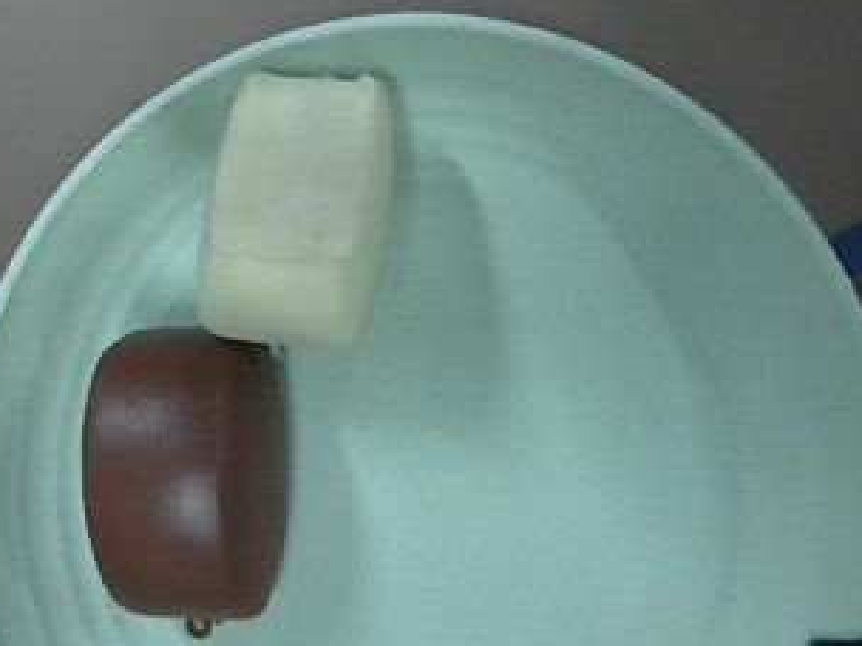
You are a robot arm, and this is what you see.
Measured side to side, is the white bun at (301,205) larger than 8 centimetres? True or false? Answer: false
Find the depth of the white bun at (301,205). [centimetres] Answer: It's about 26.7 centimetres away.
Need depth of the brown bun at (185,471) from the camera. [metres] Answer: It's about 0.266 metres away.
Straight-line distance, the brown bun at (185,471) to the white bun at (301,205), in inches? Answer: About 2.3 inches.
